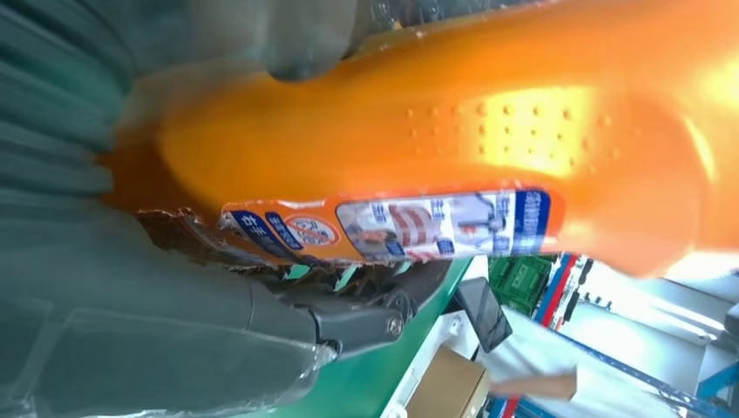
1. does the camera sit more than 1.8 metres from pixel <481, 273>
No.
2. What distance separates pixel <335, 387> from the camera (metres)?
0.584 metres.
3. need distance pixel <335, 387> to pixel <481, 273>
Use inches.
24.9 inches.
